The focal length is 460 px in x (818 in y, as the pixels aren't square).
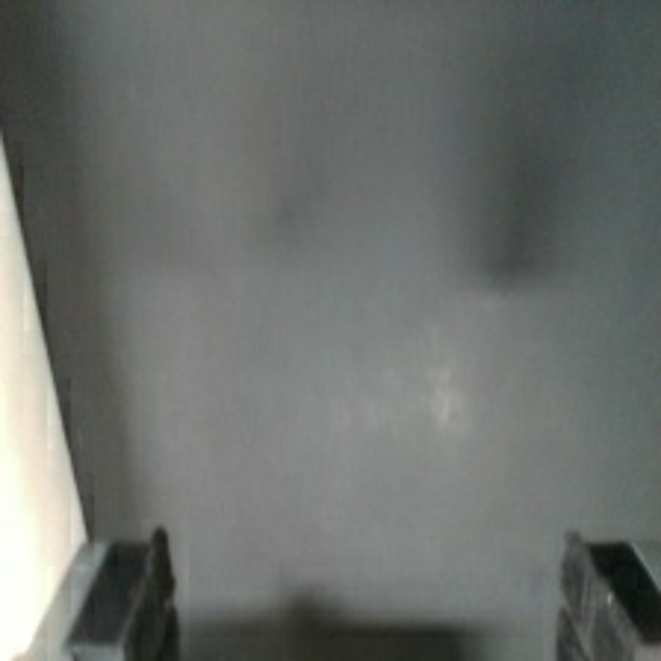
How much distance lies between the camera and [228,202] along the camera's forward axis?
9.6 cm

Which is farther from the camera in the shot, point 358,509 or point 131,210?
point 358,509

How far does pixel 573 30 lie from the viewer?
8.6 centimetres

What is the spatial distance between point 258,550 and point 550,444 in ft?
0.244

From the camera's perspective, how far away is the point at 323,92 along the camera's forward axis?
3.53 inches

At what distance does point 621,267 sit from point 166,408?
0.102 m

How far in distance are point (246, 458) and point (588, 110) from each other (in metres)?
0.085

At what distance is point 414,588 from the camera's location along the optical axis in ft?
0.413

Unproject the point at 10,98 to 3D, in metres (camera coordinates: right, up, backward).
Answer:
(-0.063, 0.025, -0.090)

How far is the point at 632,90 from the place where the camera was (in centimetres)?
8.9

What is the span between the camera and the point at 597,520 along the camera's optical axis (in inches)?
4.65

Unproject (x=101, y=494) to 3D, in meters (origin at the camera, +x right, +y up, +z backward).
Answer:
(-0.059, -0.024, -0.118)

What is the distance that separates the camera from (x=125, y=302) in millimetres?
103

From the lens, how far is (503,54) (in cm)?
8.7

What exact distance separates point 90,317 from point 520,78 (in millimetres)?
94

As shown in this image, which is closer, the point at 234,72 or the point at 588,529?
the point at 234,72

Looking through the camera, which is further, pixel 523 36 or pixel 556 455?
pixel 556 455

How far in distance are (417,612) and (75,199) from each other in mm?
101

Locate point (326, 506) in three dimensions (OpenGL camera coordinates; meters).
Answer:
(-0.002, -0.026, -0.118)

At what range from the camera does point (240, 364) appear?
0.350 feet
